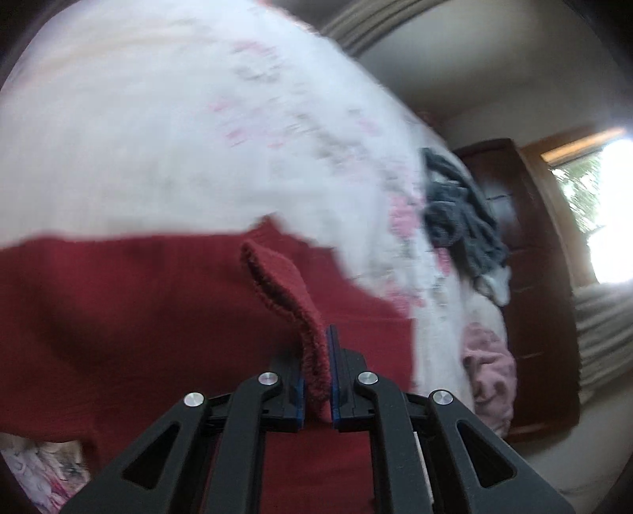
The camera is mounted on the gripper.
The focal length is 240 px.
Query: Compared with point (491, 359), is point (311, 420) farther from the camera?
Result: no
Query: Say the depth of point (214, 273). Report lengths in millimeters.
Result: about 223 millimetres
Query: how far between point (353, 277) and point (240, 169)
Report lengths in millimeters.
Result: about 234 millimetres
